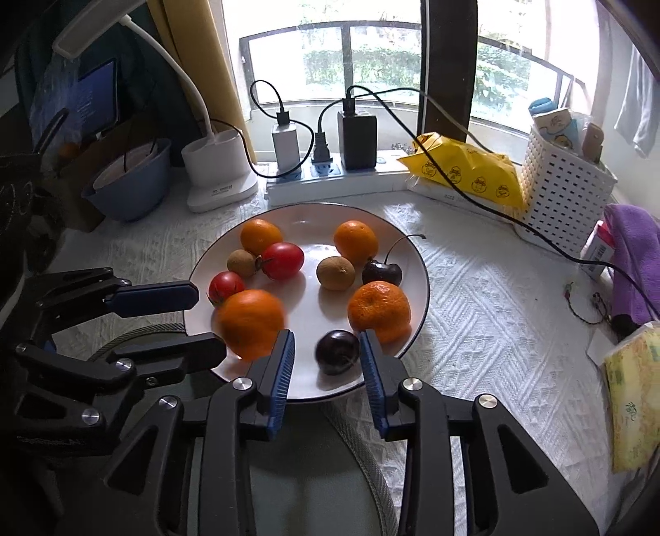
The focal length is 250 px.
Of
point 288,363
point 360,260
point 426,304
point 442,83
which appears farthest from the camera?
point 442,83

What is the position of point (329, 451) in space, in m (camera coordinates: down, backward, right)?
(0.106, -0.120, 0.002)

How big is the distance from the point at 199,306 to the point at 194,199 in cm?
19.7

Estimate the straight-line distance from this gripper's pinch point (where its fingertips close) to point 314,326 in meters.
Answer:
0.045

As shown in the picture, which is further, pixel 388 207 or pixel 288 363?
pixel 388 207

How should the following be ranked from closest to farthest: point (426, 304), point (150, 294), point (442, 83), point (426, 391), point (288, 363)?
point (426, 391)
point (288, 363)
point (150, 294)
point (426, 304)
point (442, 83)

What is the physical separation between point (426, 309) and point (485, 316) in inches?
2.73

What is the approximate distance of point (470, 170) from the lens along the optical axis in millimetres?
215

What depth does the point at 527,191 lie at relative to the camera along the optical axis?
19.8cm

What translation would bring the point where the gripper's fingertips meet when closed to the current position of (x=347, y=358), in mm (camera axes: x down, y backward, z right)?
(13, -5, 11)

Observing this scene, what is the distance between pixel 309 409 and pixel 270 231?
0.140m

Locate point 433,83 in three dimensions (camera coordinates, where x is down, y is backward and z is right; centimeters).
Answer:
(-24.5, -24.7, 14.2)

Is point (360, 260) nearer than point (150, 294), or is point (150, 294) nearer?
point (150, 294)

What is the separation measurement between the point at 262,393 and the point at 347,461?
8.7 centimetres

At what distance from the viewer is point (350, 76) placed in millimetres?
1326

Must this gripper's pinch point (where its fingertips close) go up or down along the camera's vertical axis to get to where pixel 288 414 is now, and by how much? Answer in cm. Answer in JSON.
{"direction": "down", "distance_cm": 5.4}

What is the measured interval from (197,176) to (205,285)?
0.201m

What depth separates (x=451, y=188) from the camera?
246 millimetres

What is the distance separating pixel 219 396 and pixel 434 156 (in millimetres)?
266

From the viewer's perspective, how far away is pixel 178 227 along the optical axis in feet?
0.922

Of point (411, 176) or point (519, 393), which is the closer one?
point (519, 393)

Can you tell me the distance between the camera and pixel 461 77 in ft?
0.734

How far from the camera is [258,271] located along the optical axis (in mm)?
209

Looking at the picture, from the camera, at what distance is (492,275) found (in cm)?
19.4

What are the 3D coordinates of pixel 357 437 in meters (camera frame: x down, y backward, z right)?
(0.099, -0.125, 0.019)

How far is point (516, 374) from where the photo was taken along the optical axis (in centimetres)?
13.3

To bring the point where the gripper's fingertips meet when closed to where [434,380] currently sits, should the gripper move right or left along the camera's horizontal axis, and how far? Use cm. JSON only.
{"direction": "right", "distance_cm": 6.9}
